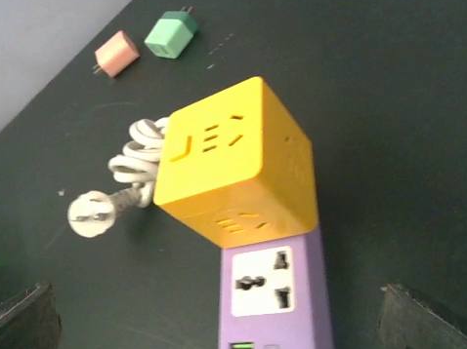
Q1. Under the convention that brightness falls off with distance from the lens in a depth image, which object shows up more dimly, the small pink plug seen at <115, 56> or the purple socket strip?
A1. the small pink plug

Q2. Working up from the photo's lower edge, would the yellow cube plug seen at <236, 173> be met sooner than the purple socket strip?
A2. no

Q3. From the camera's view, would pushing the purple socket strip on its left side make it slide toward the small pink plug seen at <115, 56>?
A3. no

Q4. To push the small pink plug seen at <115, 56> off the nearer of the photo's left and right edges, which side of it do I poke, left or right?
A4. right

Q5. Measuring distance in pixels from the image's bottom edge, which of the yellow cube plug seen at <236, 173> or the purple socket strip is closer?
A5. the purple socket strip

